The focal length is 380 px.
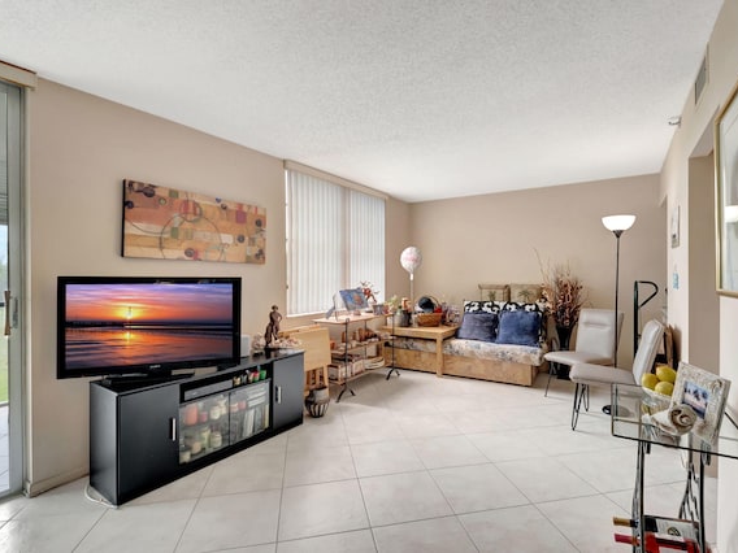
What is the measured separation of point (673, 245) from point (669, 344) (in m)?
0.82

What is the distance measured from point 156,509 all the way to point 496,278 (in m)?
4.61

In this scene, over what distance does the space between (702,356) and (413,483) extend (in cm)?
192

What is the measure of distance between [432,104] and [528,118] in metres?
0.77

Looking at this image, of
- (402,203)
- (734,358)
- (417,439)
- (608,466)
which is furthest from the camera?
(402,203)

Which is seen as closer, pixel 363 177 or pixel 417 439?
pixel 417 439

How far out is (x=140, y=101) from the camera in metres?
2.60

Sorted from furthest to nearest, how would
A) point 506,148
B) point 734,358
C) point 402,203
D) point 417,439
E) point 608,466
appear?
1. point 402,203
2. point 506,148
3. point 417,439
4. point 608,466
5. point 734,358

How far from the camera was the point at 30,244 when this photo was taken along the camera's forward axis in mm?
2265

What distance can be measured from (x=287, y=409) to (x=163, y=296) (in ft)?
4.29

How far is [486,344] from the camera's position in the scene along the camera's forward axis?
4473 mm

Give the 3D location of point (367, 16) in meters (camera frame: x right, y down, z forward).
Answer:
(-0.01, -1.14, 1.69)

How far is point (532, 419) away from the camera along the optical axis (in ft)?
10.8

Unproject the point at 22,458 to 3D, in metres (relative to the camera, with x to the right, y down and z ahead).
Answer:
(-2.00, 1.06, 2.29)

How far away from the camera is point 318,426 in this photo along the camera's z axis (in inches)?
126

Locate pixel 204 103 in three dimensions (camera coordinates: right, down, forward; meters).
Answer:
(-1.10, -1.16, 2.61)

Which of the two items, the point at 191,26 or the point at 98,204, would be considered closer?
the point at 191,26

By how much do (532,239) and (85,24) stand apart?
4.89 m

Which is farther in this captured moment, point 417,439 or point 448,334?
point 448,334

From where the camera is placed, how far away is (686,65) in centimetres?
204

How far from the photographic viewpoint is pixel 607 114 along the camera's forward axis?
2.70 meters

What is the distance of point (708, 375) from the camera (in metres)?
1.29

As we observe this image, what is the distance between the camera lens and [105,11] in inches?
66.7
